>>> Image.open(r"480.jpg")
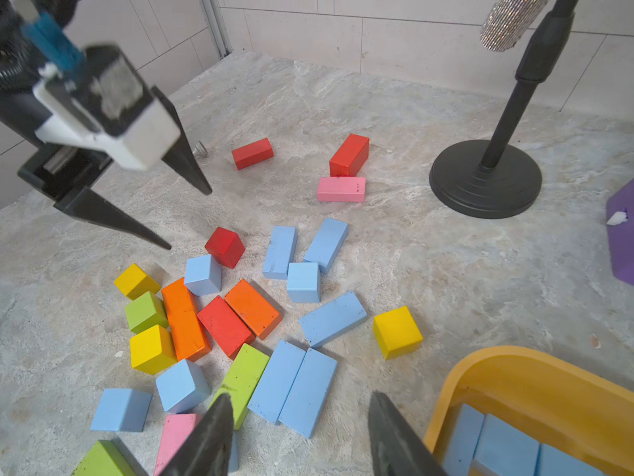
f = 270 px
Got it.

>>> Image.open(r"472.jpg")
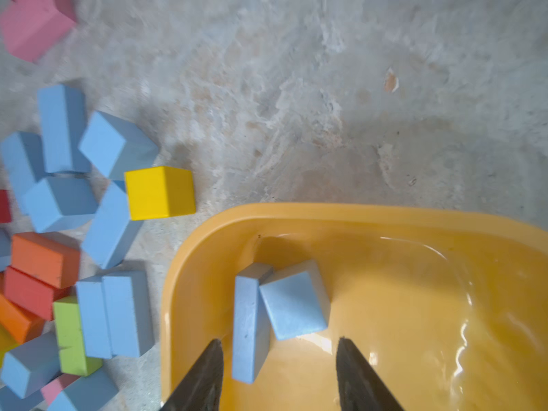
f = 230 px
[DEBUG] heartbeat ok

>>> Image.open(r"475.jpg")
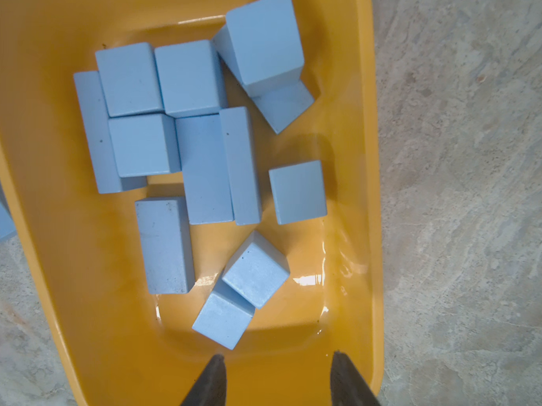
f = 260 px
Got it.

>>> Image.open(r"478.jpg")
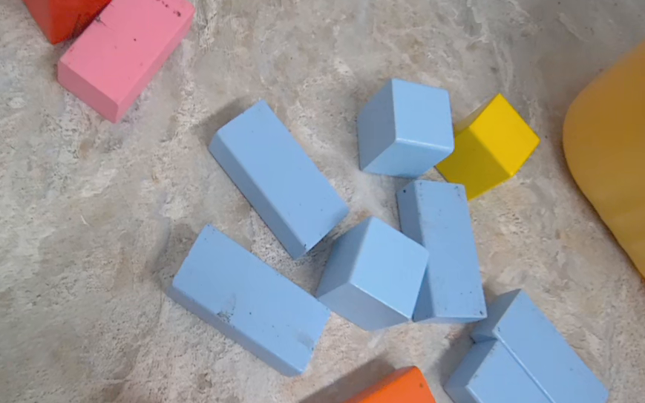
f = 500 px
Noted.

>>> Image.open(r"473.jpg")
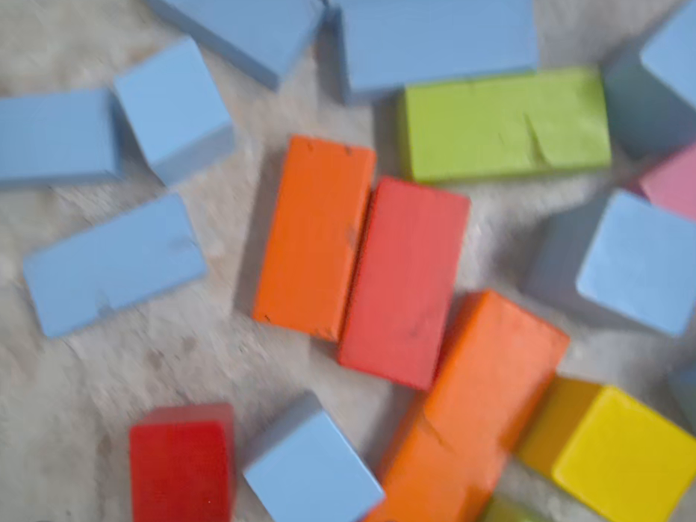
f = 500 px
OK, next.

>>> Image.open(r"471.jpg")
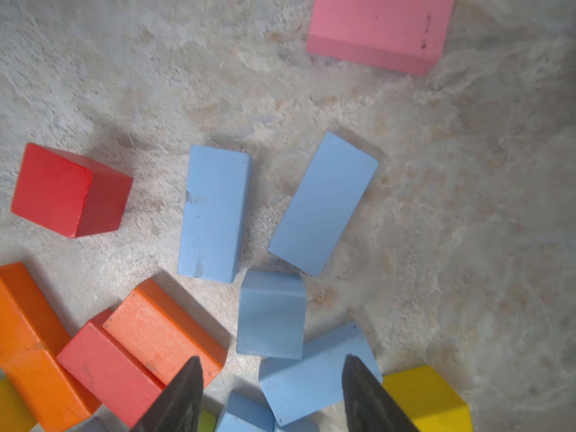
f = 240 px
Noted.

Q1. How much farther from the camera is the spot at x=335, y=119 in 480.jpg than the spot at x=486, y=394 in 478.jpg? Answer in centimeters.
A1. 26.4 cm.

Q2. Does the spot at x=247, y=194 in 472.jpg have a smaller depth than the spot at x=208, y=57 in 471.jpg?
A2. No.

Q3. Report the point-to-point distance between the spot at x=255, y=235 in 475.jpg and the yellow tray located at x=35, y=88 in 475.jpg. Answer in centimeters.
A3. Approx. 13.3 cm.

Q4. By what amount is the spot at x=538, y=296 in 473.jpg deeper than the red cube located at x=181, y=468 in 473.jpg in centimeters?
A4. Approx. 4.2 cm.

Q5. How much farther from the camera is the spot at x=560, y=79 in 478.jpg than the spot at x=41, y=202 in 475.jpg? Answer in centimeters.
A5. 19.3 cm.

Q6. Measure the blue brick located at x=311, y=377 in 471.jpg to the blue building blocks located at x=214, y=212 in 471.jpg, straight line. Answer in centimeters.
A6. Approx. 9.6 cm.

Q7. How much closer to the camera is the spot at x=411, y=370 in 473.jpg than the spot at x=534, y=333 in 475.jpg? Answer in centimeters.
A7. 2.6 cm.

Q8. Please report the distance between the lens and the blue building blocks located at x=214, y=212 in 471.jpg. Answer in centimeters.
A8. Approx. 12.0 cm.

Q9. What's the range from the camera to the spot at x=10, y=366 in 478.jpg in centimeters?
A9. Approx. 14.7 cm.

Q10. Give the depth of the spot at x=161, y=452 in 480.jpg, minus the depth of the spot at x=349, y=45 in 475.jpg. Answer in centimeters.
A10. 9.3 cm.

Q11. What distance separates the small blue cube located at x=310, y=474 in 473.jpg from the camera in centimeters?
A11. Approx. 14.5 cm.

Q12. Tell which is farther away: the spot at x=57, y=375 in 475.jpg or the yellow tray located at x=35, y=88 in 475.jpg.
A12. The spot at x=57, y=375 in 475.jpg.

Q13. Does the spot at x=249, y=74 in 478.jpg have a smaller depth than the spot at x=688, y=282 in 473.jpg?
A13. No.

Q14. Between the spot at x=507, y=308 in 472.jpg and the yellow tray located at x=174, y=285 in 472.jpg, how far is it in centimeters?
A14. Approx. 15.0 cm.

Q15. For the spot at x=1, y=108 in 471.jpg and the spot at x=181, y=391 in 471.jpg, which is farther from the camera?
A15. The spot at x=1, y=108 in 471.jpg.

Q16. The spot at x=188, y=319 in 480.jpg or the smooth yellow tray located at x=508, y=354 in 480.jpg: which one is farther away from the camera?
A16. The spot at x=188, y=319 in 480.jpg.

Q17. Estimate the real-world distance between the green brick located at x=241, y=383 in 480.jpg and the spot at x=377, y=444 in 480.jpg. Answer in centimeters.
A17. Approx. 18.2 cm.

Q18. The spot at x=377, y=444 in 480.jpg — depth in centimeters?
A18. Approx. 8.1 cm.

